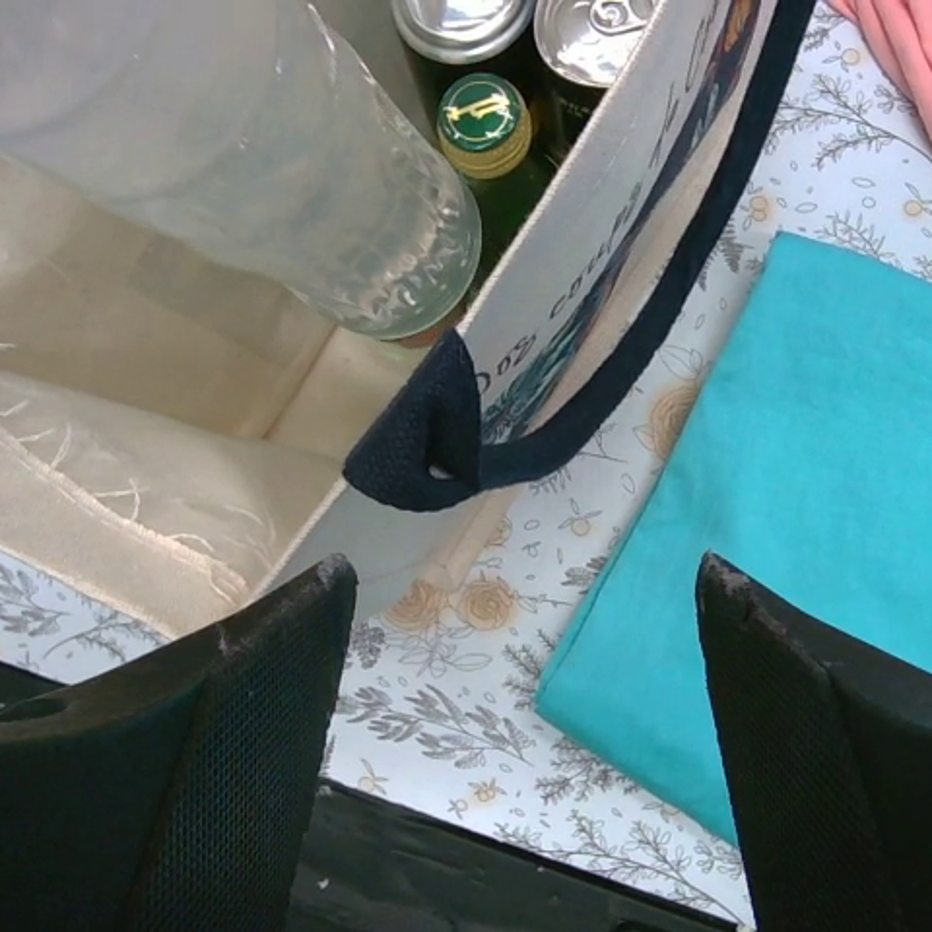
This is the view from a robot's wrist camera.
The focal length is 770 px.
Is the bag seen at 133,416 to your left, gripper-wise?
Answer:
Yes.
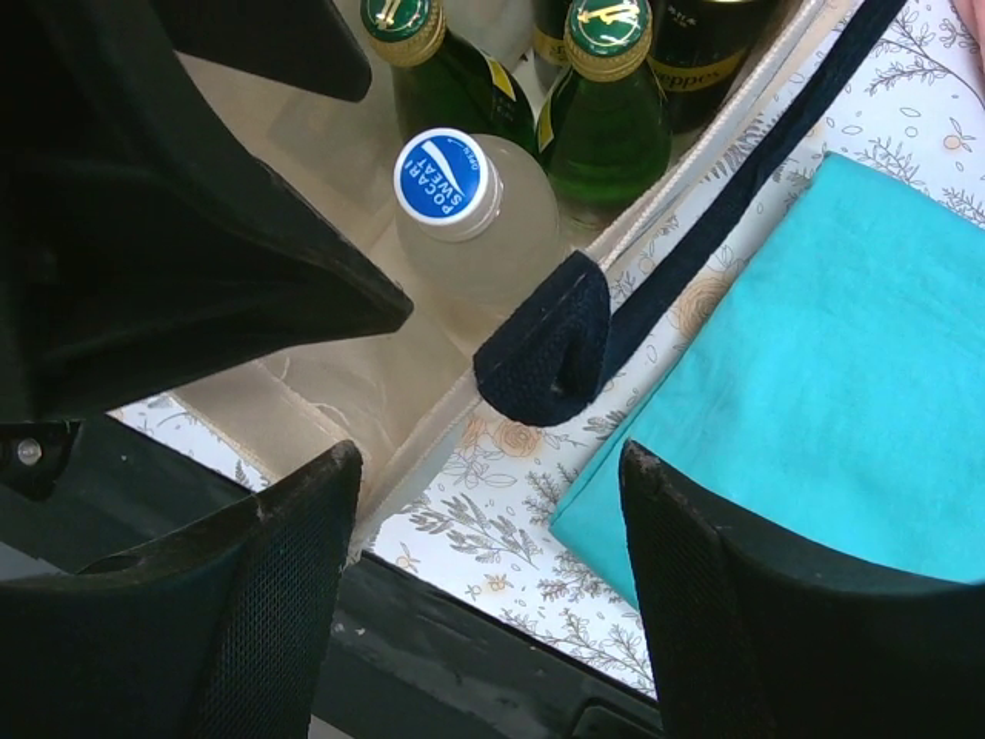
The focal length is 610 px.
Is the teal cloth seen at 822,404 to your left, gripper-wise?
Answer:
No.
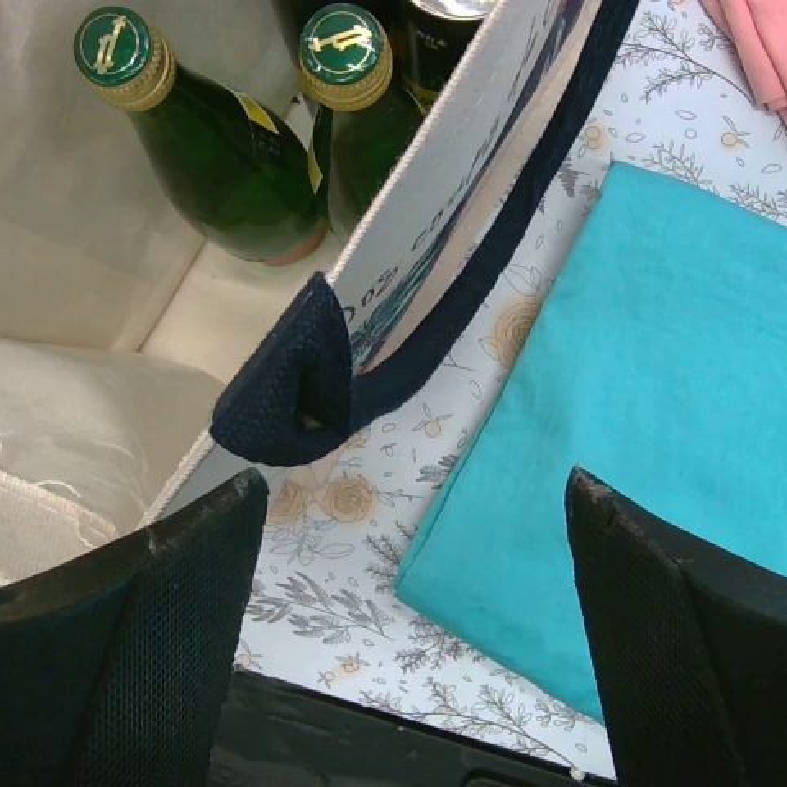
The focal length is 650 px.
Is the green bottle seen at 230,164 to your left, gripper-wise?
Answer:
Yes.
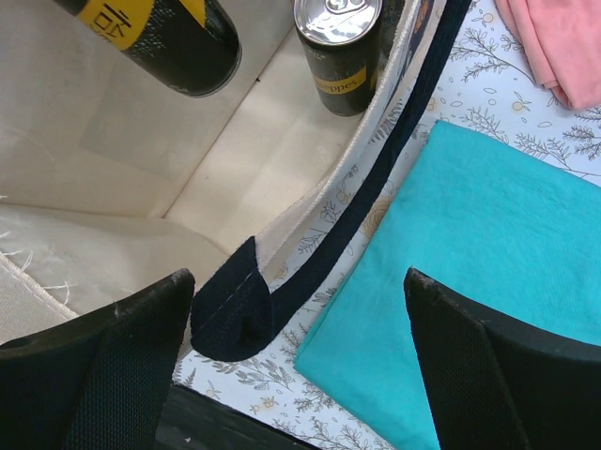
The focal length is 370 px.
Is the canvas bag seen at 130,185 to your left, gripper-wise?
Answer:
Yes.
